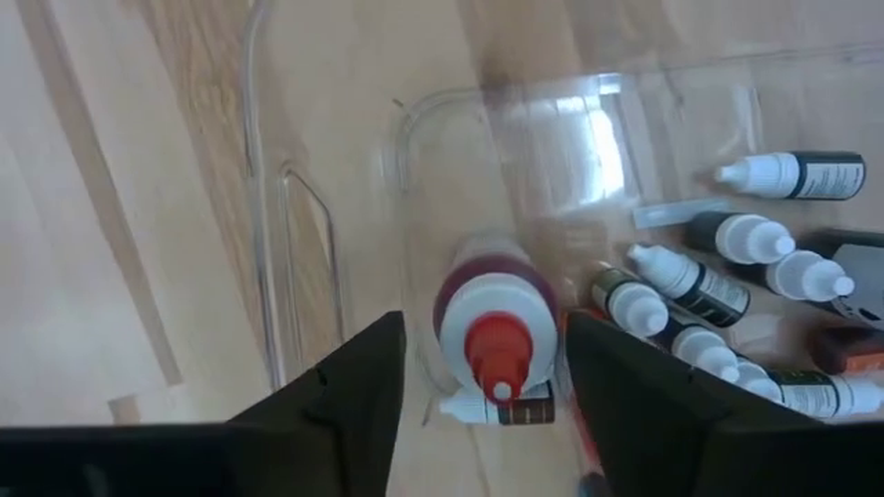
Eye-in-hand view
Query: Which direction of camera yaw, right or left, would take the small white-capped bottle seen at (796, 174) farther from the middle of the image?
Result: Left
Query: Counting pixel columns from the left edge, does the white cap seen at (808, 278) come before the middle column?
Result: No
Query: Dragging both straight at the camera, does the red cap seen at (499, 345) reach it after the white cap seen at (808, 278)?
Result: No
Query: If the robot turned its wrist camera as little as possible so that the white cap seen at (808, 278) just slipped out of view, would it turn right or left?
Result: Left
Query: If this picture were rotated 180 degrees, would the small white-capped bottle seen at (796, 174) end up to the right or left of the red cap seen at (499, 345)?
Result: Left
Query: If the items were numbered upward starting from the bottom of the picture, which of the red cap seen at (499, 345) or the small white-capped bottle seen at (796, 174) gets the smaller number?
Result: The red cap
